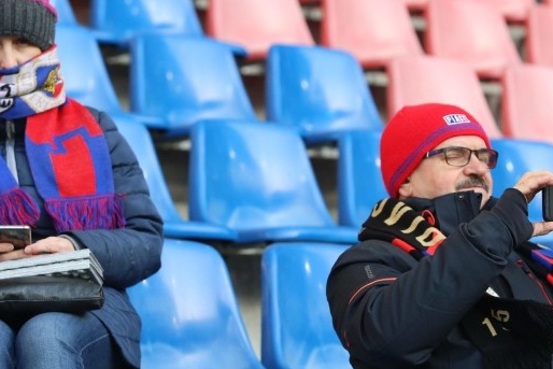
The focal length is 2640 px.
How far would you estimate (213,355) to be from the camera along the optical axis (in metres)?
4.62

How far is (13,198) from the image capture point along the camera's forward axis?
12.9ft

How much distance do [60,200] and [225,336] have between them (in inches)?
32.2

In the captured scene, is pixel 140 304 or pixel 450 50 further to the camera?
pixel 450 50

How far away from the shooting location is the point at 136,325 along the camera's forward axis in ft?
13.0

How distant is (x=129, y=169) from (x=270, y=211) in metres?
1.46

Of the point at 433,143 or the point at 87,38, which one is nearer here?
the point at 433,143

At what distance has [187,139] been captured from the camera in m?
6.13

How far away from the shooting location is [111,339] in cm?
379

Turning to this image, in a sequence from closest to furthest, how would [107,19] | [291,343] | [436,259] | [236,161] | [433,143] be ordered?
[436,259], [433,143], [291,343], [236,161], [107,19]

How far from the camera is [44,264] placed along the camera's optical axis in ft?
11.7

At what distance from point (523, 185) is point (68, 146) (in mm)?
829

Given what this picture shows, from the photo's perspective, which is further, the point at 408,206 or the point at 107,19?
the point at 107,19

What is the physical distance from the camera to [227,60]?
6.59 meters

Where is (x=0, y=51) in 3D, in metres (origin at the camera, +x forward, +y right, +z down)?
(4.10, -0.43, -0.21)

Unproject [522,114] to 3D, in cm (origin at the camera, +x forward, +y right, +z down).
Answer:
(731, 68, -19)

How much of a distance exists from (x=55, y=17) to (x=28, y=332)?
35.6 inches

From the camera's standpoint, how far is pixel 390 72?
23.0 feet

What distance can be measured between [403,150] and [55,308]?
2.09 feet

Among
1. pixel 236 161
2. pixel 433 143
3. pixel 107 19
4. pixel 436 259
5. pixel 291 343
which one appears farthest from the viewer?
pixel 107 19

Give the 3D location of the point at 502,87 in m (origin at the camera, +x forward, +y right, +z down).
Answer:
(7.39, 0.63, -0.27)

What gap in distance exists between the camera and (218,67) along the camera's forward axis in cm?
652

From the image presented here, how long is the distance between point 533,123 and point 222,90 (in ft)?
3.92
